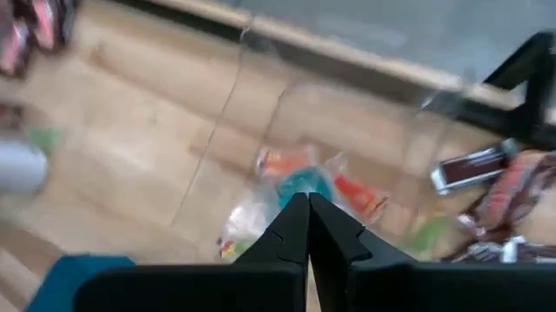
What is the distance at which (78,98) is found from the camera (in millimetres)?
396

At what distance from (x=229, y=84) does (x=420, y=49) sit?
0.23m

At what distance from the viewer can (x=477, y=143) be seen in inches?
10.43

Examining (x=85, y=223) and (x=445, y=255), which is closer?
(x=445, y=255)

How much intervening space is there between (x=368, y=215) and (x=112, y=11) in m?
0.44

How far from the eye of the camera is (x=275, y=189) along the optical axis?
0.30 meters

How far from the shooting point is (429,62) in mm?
288

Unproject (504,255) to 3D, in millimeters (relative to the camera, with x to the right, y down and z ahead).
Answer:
(191, 84, 233)

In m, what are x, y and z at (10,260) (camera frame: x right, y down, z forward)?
(-0.345, 0.135, 0.369)

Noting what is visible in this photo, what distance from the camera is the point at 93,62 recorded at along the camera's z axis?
1.319ft

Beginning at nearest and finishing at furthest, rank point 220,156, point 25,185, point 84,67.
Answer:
point 220,156, point 25,185, point 84,67

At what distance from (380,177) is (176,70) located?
279mm

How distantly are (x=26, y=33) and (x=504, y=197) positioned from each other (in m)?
0.63

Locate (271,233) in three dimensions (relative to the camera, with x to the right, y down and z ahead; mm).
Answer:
(-2, 20, 72)

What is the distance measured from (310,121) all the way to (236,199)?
0.12 metres

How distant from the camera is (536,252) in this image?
9.00 inches

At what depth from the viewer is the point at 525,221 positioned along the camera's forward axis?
9.33 inches

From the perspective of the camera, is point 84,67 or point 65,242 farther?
point 84,67

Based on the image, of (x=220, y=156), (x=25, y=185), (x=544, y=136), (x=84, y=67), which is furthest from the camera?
(x=84, y=67)

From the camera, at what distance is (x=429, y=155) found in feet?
0.90

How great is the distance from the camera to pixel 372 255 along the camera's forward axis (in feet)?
0.20

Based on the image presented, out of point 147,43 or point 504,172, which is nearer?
point 504,172

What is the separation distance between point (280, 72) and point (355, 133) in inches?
4.46
